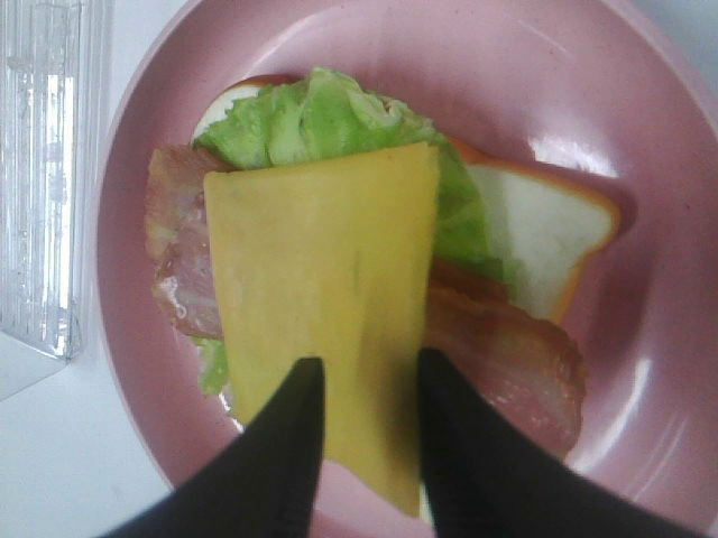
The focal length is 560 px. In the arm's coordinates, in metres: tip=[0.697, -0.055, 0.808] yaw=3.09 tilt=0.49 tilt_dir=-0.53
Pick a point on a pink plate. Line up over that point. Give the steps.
Pink plate: at (572, 84)
Going straight down, the gripper lands at: (370, 385)
Offset right in the picture ≈ 0.034 m
Offset up in the picture ≈ 0.070 m
Picture right, in the arm's axes = (cos(yaw), sin(yaw)) = (cos(3.09), sin(3.09)) = (-0.999, 0.052)
Picture up, in the arm's axes = (-sin(yaw), cos(yaw)) = (-0.052, -0.999)
Move = offset right × picture right + offset up × picture up = 0.034 × (-0.999, 0.052) + 0.070 × (-0.052, -0.999) = (-0.038, -0.068) m
Goal = tip + move = (0.697, -0.055) + (-0.038, -0.068) = (0.659, -0.123) m
Length of the move = √((-0.038)² + (-0.068)²) = 0.078 m
Lined up to begin with (within 0.02 m)? 0.078 ≥ 0.02, so no
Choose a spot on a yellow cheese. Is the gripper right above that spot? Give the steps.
Yellow cheese: at (320, 246)
Going straight down, the gripper lands at: (370, 385)
Offset right in the picture ≈ -0.016 m
Offset up in the picture ≈ 0.030 m
Picture right, in the arm's axes = (cos(yaw), sin(yaw)) = (cos(3.09), sin(3.09)) = (-0.999, 0.052)
Picture up, in the arm's axes = (-sin(yaw), cos(yaw)) = (-0.052, -0.999)
Move = offset right × picture right + offset up × picture up = -0.016 × (-0.999, 0.052) + 0.030 × (-0.052, -0.999) = (0.014, -0.031) m
Goal = tip + move = (0.697, -0.055) + (0.014, -0.031) = (0.711, -0.086) m
Length of the move = √(0.014² + (-0.031)²) = 0.034 m
Lined up (within 0.02 m)? 0.034 ≥ 0.02, so no
